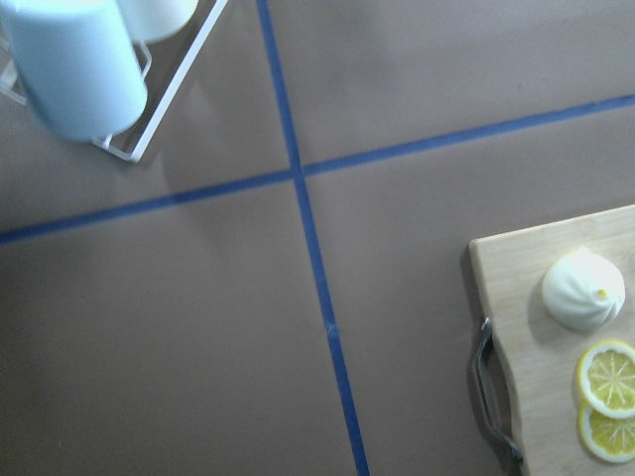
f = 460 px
* **measured depth of the point at (545, 127):** 404 millimetres
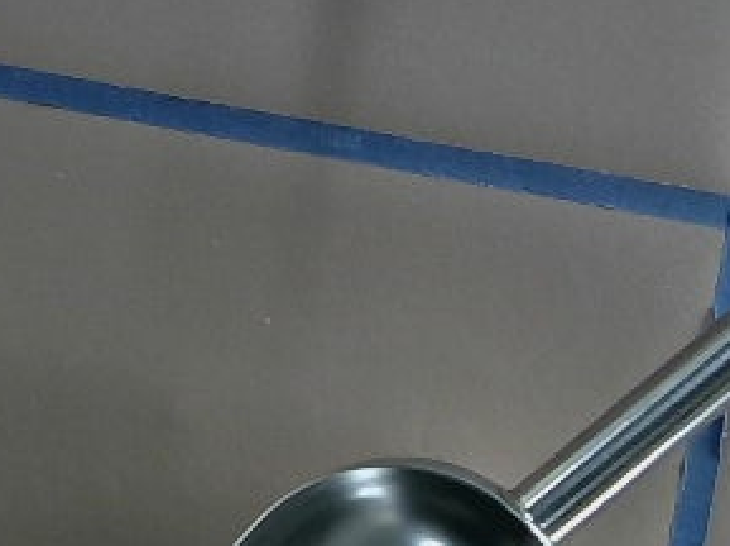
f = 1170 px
* **measured depth of the point at (218, 248):** 350 millimetres
